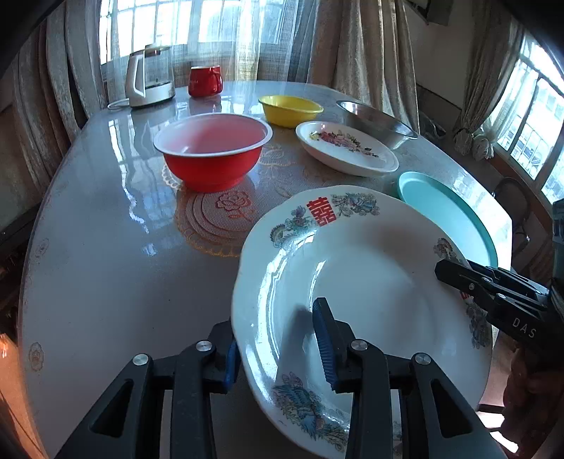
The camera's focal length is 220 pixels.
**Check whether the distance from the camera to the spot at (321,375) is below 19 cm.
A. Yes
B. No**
A. Yes

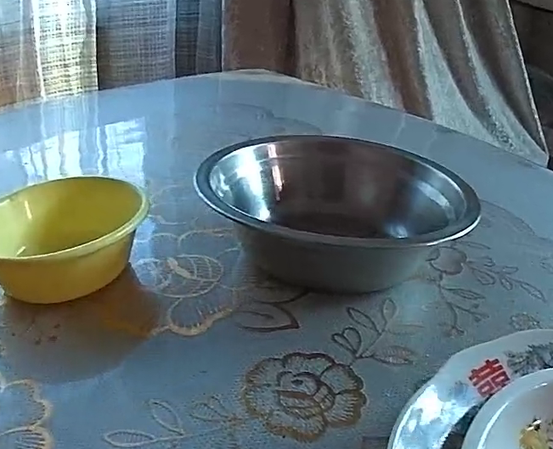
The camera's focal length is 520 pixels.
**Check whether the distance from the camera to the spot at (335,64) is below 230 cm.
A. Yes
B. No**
A. Yes

